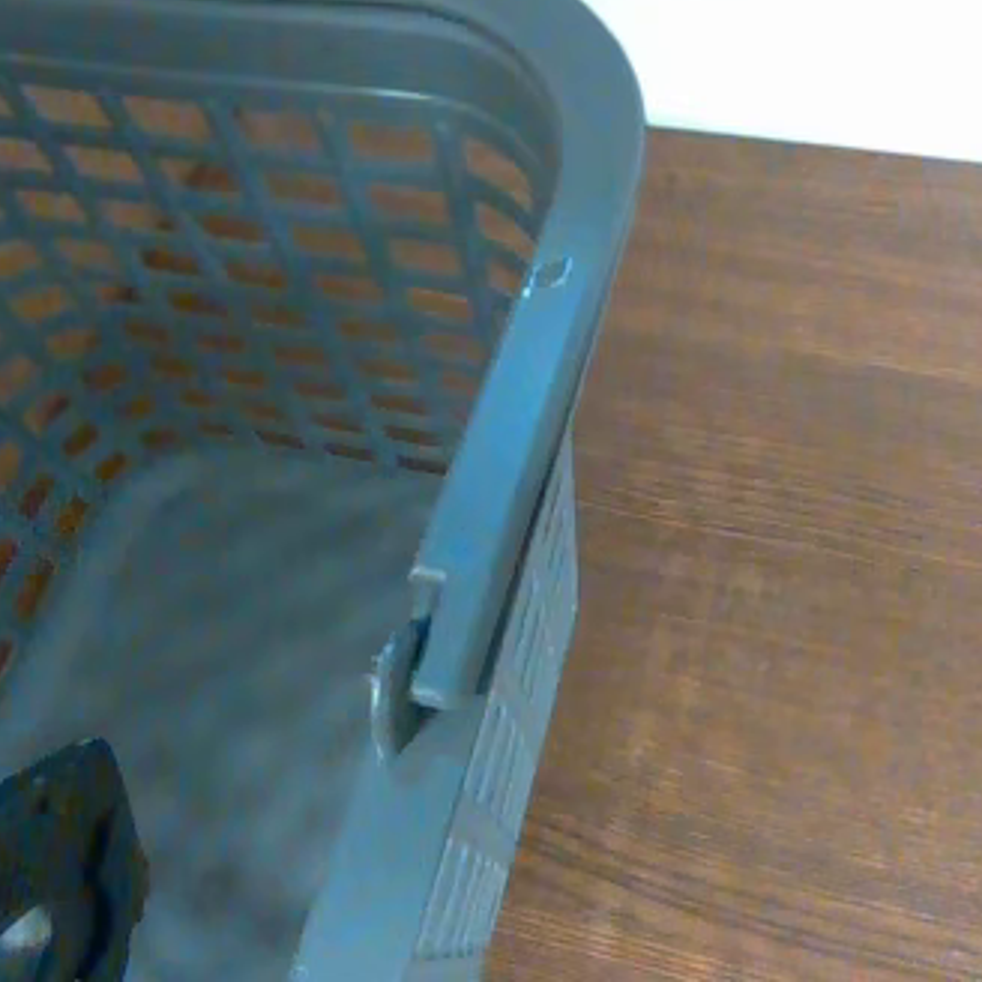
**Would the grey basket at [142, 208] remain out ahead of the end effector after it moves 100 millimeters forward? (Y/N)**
Y

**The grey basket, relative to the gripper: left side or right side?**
left

